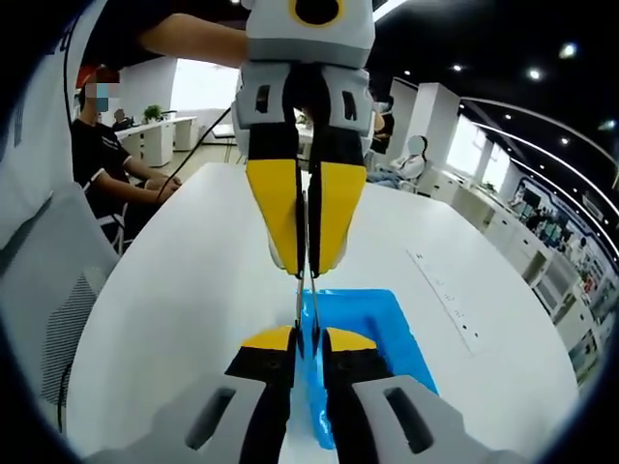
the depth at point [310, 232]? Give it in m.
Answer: About 0.087 m from the camera.
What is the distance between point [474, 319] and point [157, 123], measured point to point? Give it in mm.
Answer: 4027 mm or so.
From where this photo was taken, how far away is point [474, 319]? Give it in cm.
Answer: I'd say 27.8 cm.
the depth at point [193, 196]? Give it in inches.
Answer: Estimated at 17.4 in.
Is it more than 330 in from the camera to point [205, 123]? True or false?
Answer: False.
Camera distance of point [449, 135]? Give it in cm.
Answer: The camera is 314.8 cm from point [449, 135].
